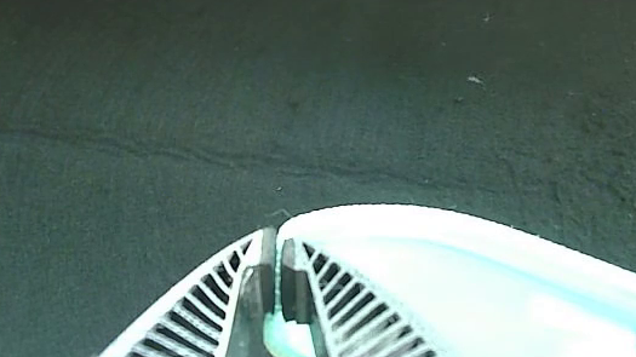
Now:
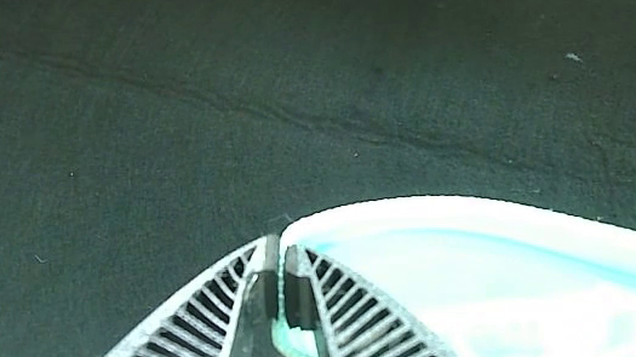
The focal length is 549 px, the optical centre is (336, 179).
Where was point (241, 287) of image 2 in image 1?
on the gripper
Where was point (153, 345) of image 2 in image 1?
on the gripper
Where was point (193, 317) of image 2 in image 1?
on the gripper
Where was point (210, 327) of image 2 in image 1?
on the gripper
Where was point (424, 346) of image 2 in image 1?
on the gripper
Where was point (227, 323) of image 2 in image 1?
on the gripper
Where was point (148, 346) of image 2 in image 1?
on the gripper
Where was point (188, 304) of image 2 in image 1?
on the gripper
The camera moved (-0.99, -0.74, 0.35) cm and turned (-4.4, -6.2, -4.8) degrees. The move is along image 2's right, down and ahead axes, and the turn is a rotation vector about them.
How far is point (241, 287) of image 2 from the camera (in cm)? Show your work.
Same point in image 1: it moves with the camera, so can't triangulate
Estimated depth: about 11.8 cm
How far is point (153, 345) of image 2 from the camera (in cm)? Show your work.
Same point in image 1: it moves with the camera, so can't triangulate
Estimated depth: about 9.8 cm
